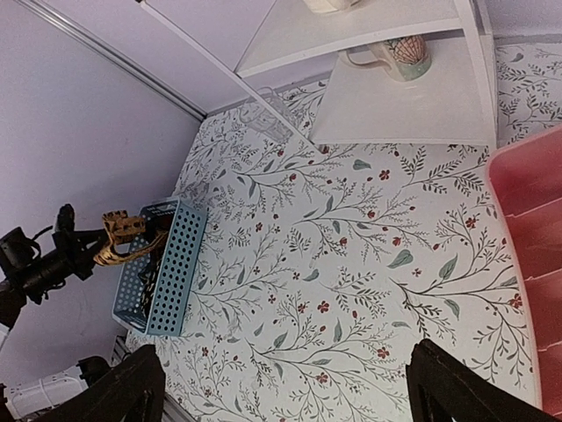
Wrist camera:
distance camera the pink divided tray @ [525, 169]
23.9 centimeters.
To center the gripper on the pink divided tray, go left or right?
Right.
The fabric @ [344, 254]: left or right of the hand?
Right.
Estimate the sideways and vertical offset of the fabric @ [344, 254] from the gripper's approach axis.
Right 8.4 centimeters / down 13.8 centimeters.
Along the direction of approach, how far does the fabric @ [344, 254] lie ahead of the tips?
27.1 centimeters.
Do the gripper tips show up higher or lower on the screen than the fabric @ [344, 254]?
Lower.
